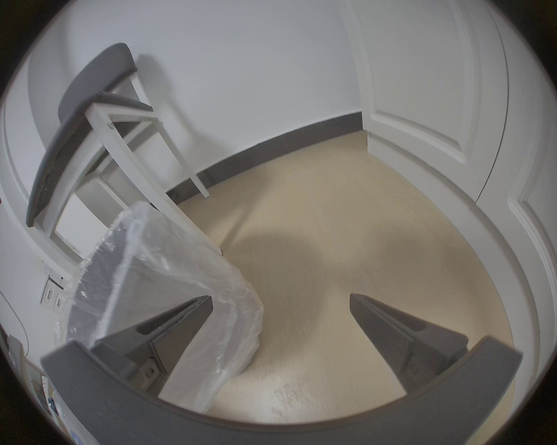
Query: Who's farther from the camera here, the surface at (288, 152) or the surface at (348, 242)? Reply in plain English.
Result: The surface at (288, 152) is the farther one.
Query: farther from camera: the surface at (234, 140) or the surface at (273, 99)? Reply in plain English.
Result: The farther one is the surface at (234, 140).
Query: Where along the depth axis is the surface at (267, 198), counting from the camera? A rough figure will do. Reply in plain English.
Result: Somewhere near 48 cm.
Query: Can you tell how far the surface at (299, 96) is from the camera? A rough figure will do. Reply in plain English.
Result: Around 49 cm.
